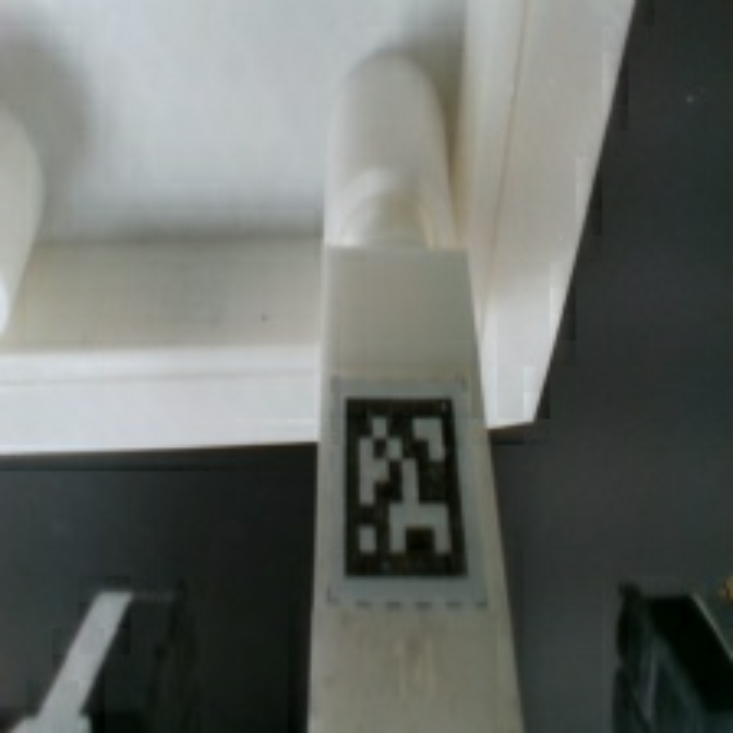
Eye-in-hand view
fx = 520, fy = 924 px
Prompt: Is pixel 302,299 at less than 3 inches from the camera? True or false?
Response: False

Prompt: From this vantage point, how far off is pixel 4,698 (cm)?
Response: Around 34.7 centimetres

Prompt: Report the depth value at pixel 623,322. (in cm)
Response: Around 18.9 centimetres

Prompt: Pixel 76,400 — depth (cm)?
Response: Around 15.8 centimetres

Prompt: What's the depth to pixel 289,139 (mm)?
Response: Around 147 millimetres

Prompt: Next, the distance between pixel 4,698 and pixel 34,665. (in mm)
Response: Around 49 millimetres

